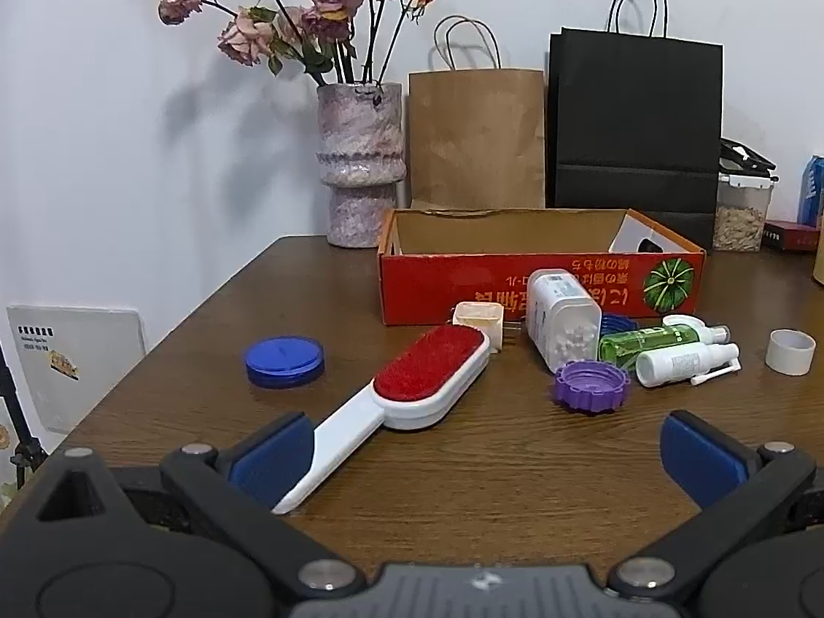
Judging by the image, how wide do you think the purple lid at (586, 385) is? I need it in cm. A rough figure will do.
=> 5 cm
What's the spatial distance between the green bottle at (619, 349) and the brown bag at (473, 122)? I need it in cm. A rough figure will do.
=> 48 cm
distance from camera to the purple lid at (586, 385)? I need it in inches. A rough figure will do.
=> 15 in
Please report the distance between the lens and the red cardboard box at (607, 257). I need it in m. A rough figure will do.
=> 0.52 m
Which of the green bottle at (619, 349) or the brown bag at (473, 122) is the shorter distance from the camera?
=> the green bottle
